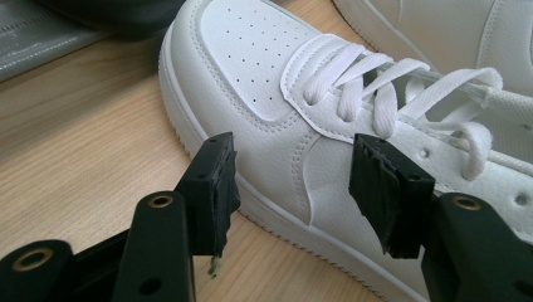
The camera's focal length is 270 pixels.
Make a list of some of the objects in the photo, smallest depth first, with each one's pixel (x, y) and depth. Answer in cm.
1. black plastic object: [151, 259]; 6.2 cm
2. black plastic object: [472, 254]; 6.3 cm
3. white sneaker: [293, 97]; 12.0 cm

